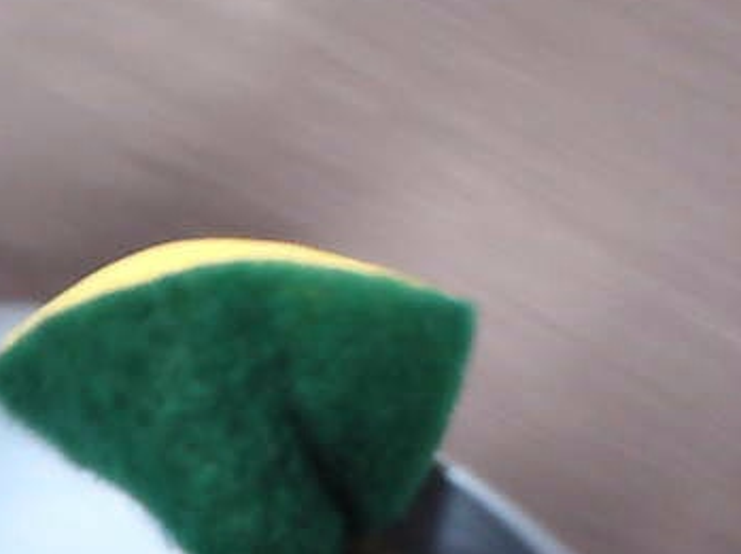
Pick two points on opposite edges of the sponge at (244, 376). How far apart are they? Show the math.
Physical span ~ 4.7 cm
Edges: (99, 272), (413, 497)
Span in the image = sqrt((413 - 99)**2 + (497 - 272)**2) = 386 px
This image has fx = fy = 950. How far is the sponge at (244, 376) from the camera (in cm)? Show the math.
Distance = focal length * physical span / span in the image = 950 * 4.7 / 386 = 11.6 cm
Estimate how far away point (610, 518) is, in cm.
31.3
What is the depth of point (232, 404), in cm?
10.4
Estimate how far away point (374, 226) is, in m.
0.367
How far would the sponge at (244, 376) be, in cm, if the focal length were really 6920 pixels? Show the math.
Distance = focal length * physical span / span in the image = 6920 * 4.7 / 386 = 84.3 cm
